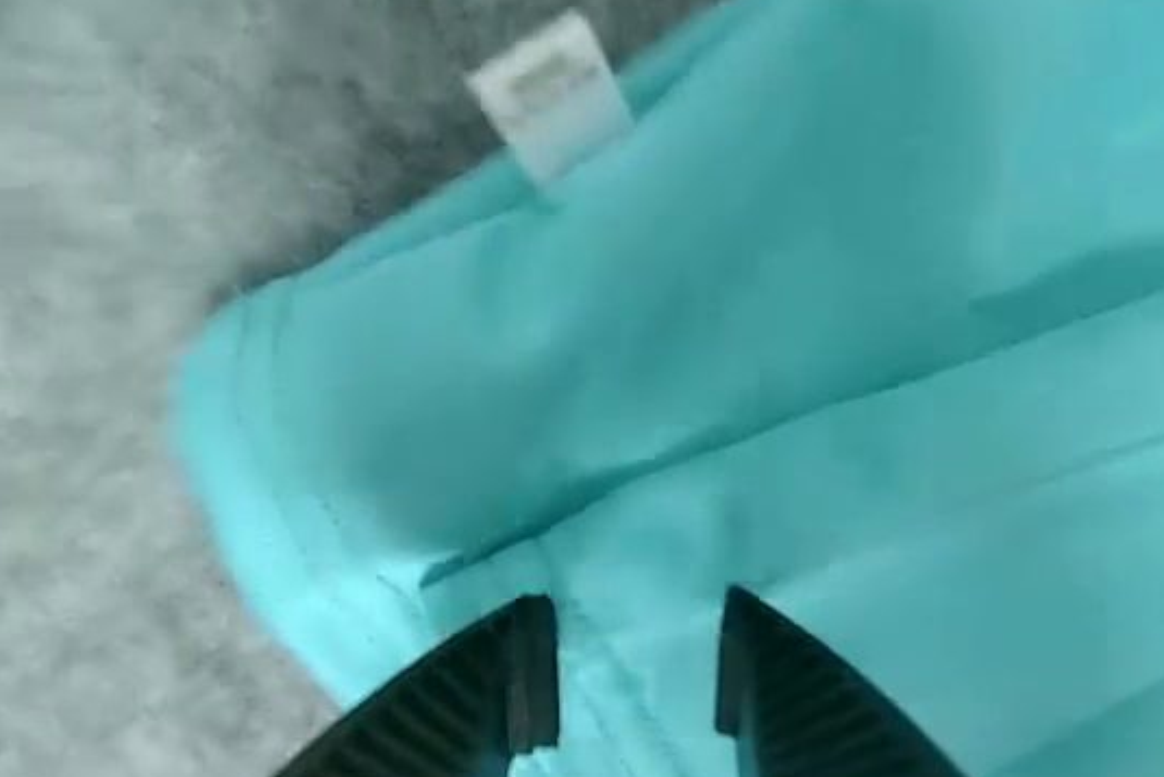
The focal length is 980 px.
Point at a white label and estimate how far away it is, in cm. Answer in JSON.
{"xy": [551, 96], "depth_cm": 12.5}
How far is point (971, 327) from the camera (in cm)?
12.8
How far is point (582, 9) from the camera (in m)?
0.123
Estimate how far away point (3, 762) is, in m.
0.161
